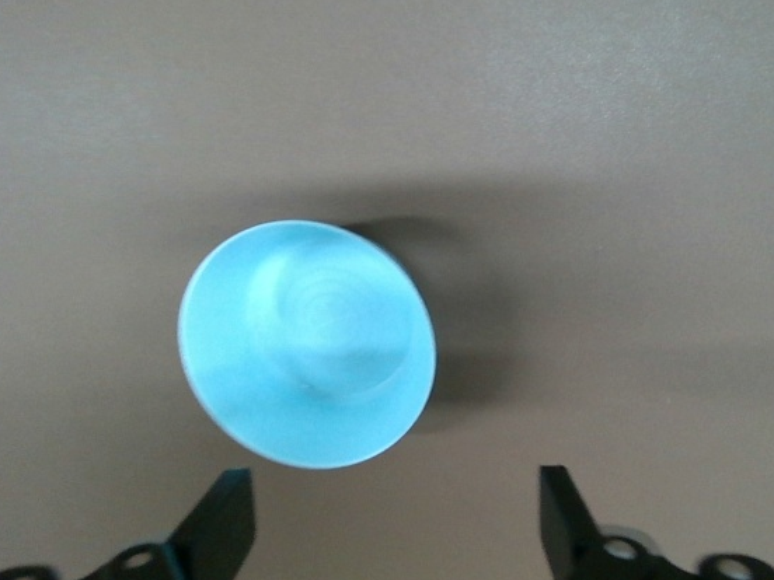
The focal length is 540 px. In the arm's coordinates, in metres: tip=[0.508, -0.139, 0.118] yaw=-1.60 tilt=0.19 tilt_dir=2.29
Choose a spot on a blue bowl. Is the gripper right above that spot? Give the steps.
Blue bowl: pixel (306, 327)
Spot straight below the gripper: (435, 368)
Error right in the picture ≈ -0.074 m
Error up in the picture ≈ 0.007 m
Picture right, in the arm's axes = (cos(yaw), sin(yaw)) = (cos(-1.60), sin(-1.60)) = (-0.029, -1.000)
Picture up, in the arm's axes = (-sin(yaw), cos(yaw)) = (1.000, -0.029)
Move = error right × picture right + error up × picture up = -0.074 × (-0.029, -1.000) + 0.007 × (1.000, -0.029) = (0.009, 0.074) m
Goal = tip + move = (0.508, -0.139) + (0.009, 0.074) = (0.517, -0.065) m
Length of the move = √(0.009² + 0.074²) = 0.075 m
Lined up (within 0.02 m)? 0.075 ≥ 0.02, so no
